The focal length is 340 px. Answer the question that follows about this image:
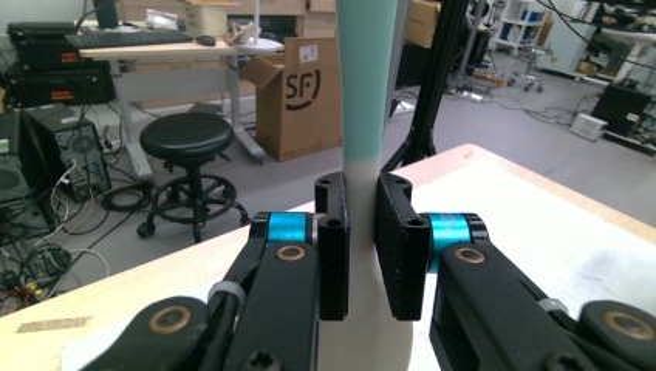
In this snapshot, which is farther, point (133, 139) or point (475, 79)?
point (475, 79)

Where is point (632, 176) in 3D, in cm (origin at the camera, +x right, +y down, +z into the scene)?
(203.2, -5.0, 221.1)

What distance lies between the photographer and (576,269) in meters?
0.496

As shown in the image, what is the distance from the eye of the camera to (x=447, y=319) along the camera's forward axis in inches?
2.78

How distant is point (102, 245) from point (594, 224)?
4.903 feet

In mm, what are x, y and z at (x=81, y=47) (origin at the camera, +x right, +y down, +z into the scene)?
(-866, -485, 1171)

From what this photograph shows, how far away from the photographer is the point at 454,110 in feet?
9.744

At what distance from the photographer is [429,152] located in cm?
166.5

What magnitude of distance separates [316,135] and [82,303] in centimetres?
165.5

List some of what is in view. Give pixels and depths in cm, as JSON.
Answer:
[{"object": "teal handle", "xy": [364, 76], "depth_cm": 8.6}]

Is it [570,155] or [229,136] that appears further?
[570,155]

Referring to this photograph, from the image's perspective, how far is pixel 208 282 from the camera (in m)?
0.407

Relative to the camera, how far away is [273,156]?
6.287 feet

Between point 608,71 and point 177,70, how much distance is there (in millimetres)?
5091

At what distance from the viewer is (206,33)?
1.425m

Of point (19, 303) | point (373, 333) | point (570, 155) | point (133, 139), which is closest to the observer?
point (373, 333)

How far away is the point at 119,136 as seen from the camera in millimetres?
1890

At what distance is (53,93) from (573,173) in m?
3.433
